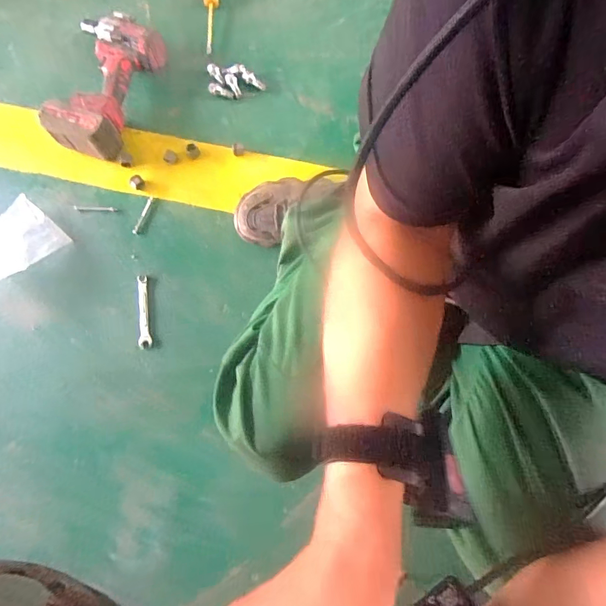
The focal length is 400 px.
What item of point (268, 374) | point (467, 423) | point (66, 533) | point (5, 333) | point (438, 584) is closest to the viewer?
point (438, 584)

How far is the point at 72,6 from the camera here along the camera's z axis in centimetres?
78.8

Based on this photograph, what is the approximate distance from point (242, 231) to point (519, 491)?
0.519 metres

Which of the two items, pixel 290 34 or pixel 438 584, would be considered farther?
pixel 290 34

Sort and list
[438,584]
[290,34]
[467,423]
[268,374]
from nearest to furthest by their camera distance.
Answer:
[438,584] < [467,423] < [268,374] < [290,34]

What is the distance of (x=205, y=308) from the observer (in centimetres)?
66.5

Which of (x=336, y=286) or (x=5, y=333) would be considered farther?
(x=5, y=333)

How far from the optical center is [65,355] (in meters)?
0.636

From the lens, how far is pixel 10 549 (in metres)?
0.578

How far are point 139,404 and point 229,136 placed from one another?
1.612ft

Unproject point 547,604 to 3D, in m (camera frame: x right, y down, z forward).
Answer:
(0.148, 0.182, 0.239)

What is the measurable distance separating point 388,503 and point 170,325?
0.524m

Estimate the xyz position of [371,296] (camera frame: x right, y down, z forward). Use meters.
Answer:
(0.046, -0.005, 0.263)

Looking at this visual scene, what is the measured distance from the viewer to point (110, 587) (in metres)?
0.564

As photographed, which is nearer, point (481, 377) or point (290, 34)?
point (481, 377)

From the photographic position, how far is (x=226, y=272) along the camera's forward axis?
2.224 ft

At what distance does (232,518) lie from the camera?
0.587 metres

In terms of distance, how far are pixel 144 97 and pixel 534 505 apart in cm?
84.0

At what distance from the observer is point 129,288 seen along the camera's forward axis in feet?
2.194

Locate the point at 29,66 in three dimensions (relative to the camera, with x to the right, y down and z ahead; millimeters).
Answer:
(-537, -465, 776)

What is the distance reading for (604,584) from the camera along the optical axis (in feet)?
0.772

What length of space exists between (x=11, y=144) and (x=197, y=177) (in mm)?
345

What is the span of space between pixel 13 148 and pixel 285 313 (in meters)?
0.665
